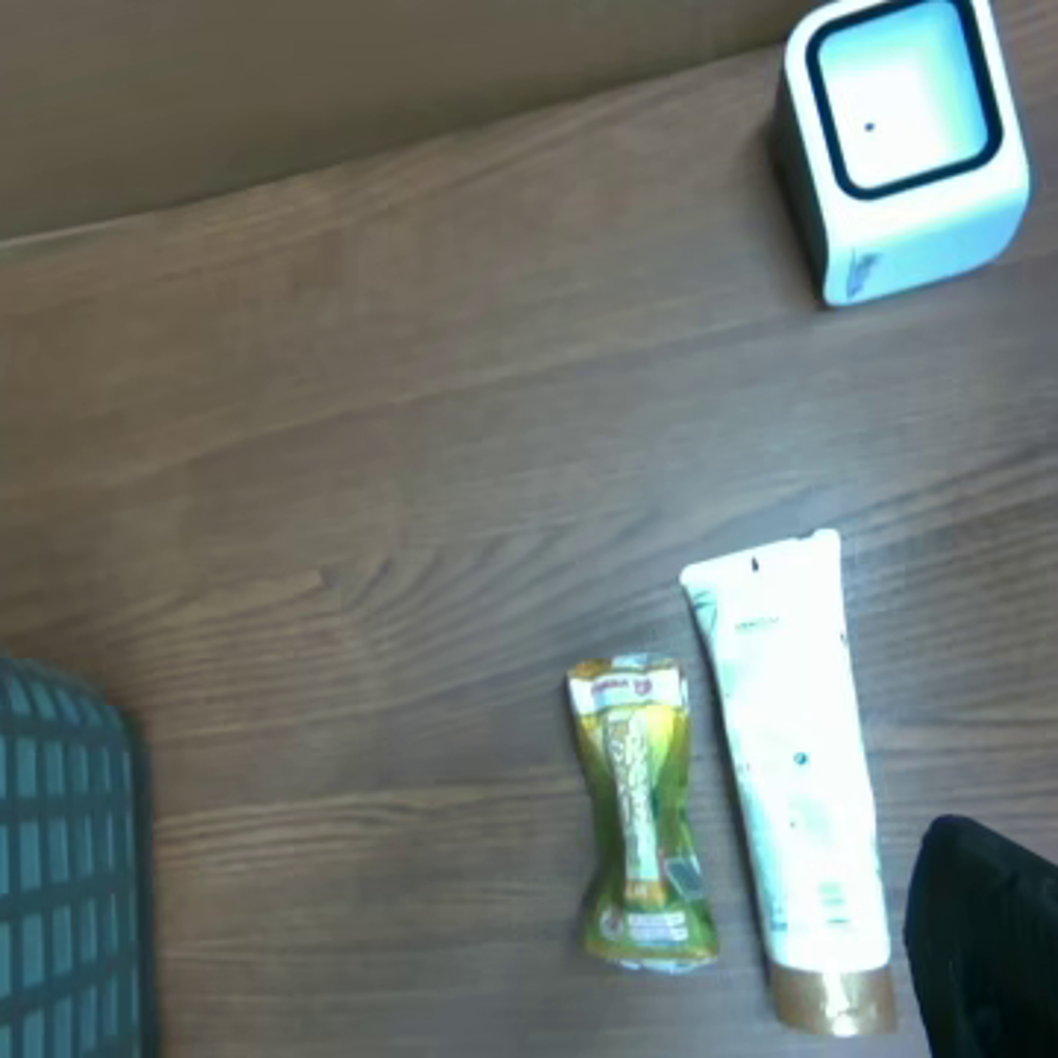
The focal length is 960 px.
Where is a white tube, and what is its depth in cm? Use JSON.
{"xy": [771, 589], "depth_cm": 44.3}
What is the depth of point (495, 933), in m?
0.47
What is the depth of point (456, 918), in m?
0.47
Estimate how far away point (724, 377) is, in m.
0.50
